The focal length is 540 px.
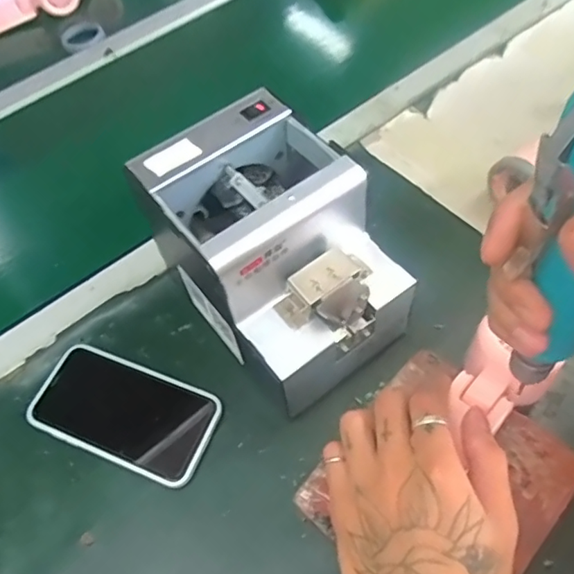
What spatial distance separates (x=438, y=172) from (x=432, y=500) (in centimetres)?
35.5

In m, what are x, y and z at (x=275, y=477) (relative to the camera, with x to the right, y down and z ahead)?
(-0.008, 0.141, 0.404)

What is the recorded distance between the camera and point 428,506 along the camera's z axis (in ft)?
0.94

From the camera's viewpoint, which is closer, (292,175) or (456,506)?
(456,506)

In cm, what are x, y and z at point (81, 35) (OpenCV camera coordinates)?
(-28.5, -34.8, 75.3)

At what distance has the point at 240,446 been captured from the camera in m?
0.42

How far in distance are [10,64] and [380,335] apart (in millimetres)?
697

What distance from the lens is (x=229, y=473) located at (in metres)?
0.41

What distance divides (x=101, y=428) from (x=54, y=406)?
0.04m

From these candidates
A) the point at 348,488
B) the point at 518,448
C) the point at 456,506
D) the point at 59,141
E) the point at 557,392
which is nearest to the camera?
the point at 456,506

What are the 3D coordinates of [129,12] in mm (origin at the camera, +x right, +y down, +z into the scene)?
(-325, -566, 1121)

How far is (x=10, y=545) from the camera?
1.300 ft

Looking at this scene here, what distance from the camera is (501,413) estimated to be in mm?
353

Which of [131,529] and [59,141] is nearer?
[131,529]

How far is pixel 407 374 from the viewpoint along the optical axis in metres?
0.39

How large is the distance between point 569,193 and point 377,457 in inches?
7.10

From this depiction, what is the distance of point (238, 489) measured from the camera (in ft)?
1.31

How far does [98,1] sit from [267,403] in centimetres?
70.6

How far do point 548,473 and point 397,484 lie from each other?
0.391 ft

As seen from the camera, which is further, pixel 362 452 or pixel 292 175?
pixel 292 175

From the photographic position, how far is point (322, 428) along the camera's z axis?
0.42m

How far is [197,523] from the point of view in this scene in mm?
386

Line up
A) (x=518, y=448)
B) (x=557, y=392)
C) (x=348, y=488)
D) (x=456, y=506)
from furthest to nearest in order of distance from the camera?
(x=557, y=392) → (x=518, y=448) → (x=348, y=488) → (x=456, y=506)
